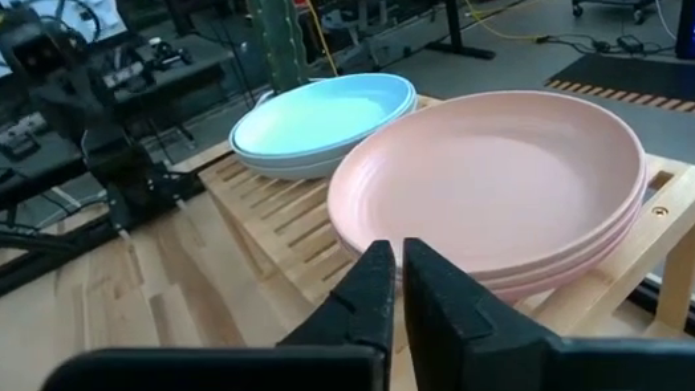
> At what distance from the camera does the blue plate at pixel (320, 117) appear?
Somewhere near 497 mm.
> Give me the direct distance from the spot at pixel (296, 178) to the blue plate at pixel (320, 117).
They're about 126 mm apart.
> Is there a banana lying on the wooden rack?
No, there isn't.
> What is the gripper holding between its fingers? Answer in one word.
Nothing
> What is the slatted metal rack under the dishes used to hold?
The slatted rack is made of wood, not metal, and it holds stacks of plates.
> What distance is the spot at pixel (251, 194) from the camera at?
About 424 mm.
